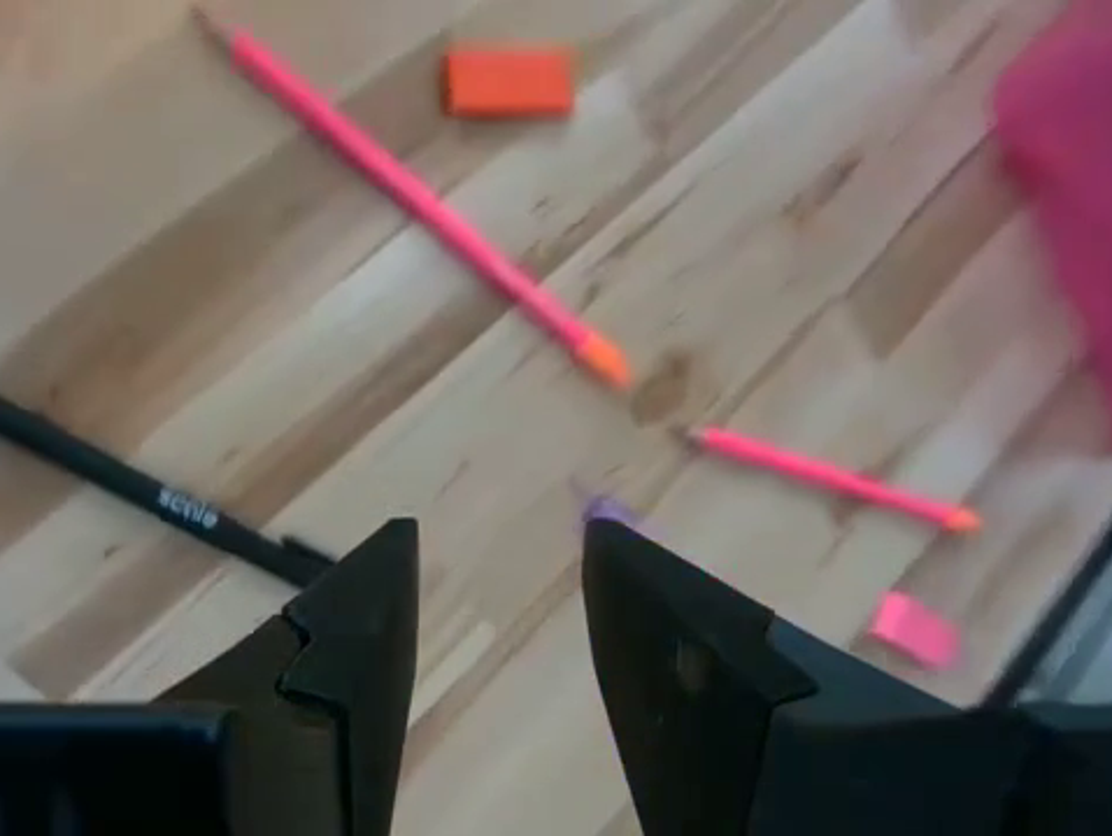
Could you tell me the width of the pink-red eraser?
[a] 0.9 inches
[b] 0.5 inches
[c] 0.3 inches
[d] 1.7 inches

[a]

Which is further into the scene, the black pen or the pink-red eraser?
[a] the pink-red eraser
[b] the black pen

[a]

